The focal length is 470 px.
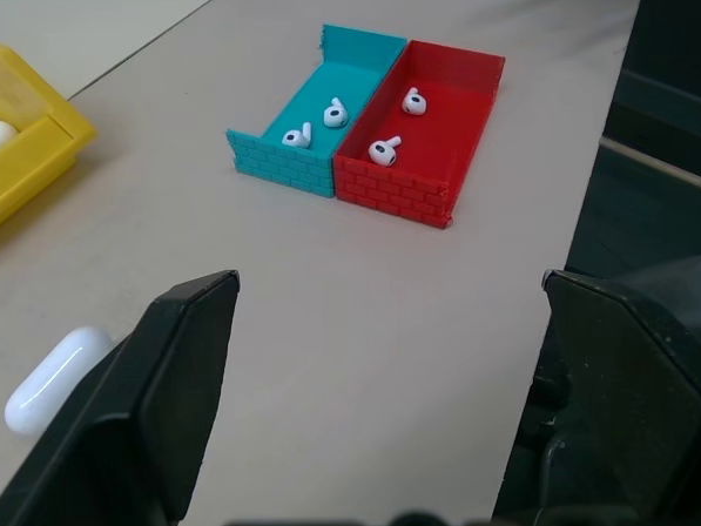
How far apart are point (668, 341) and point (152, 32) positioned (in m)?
0.48

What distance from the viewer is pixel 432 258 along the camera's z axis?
26.2cm

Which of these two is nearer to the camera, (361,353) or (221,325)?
(221,325)

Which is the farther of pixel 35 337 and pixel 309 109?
pixel 309 109

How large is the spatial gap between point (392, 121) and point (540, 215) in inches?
4.74

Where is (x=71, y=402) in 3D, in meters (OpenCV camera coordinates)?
(-0.037, 0.019, 0.061)

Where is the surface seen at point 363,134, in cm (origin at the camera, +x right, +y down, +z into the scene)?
(0.8, -8.3, 29.8)

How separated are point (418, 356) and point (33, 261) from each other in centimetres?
23.4

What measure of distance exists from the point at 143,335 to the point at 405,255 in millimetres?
206

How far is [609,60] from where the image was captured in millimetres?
362

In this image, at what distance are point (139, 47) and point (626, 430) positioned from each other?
1.532ft

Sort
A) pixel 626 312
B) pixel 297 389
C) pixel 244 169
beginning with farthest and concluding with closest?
pixel 244 169
pixel 297 389
pixel 626 312

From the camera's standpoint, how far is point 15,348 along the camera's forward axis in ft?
0.79

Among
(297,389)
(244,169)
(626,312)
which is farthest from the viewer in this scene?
(244,169)

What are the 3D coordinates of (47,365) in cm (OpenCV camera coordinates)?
(-13.9, 4.7, 20.9)

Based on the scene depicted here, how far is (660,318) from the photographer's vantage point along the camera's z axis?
0.07 meters

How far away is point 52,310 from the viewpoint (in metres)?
0.25

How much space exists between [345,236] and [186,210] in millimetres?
105

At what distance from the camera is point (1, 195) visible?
0.908ft

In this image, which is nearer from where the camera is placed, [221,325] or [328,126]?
[221,325]

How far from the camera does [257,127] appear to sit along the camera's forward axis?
0.34 meters

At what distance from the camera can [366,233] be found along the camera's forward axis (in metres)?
0.28

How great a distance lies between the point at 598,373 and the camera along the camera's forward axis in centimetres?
8.2
